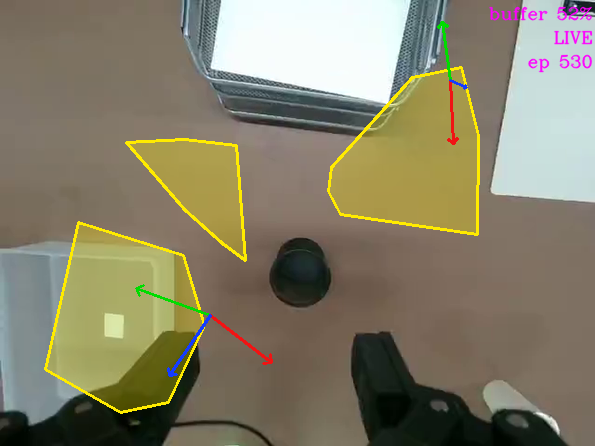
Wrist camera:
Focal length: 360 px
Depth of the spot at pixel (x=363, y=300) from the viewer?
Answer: 63.2 centimetres
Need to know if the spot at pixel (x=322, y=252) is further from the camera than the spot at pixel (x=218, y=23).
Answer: yes
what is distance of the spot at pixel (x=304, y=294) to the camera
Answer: 54.0 centimetres
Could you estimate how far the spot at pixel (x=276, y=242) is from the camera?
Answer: 61.6 centimetres
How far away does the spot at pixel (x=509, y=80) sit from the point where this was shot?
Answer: 56.8 centimetres
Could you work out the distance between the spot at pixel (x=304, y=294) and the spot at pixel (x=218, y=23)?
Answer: 37.2 centimetres
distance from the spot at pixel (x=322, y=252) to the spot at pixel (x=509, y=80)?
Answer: 40.7 centimetres
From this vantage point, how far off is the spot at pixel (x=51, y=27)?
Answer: 55.8 centimetres
